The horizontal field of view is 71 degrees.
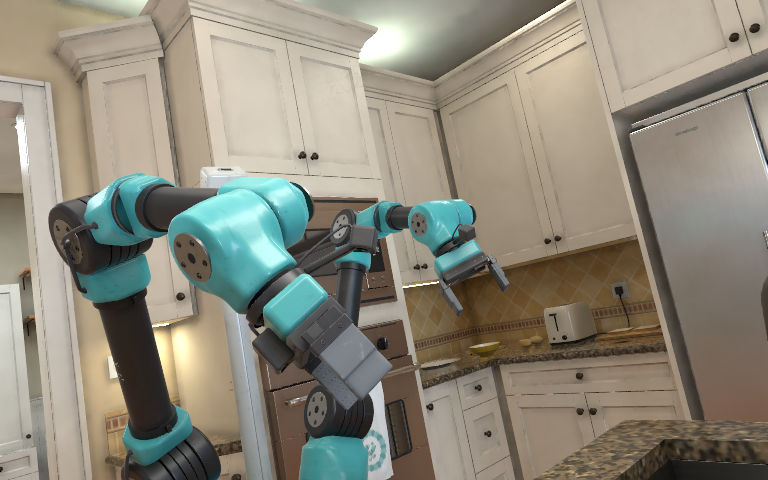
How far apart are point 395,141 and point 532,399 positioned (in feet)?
4.926

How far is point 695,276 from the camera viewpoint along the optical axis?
1.936 m

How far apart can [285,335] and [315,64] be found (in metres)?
2.056

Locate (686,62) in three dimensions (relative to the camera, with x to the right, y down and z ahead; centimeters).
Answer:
(109.4, -64.2, 193.5)

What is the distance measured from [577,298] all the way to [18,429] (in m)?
3.791

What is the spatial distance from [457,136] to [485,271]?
81.3 centimetres

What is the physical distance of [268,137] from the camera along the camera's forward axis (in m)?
2.063

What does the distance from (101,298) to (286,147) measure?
1.400 metres

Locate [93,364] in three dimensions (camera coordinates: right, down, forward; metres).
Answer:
(-1.081, 0.463, 1.991)

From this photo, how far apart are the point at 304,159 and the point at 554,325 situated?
1.501m

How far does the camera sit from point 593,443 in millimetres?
989

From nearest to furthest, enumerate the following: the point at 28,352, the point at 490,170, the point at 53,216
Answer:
the point at 53,216 < the point at 490,170 < the point at 28,352

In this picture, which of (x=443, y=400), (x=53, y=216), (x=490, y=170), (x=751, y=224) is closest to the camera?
(x=53, y=216)

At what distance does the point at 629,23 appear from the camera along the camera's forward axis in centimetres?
207.4

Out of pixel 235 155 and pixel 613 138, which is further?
pixel 613 138

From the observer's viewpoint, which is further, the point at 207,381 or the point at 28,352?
the point at 28,352

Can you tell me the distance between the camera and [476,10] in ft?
9.536

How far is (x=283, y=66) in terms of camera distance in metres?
2.183

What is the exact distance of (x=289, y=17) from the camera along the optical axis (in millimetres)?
2214

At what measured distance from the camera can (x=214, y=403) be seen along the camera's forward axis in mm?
1938

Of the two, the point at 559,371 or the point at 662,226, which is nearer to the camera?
the point at 662,226

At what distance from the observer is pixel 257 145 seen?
2021mm

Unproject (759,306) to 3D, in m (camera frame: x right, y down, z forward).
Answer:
(1.263, 0.224, 1.799)
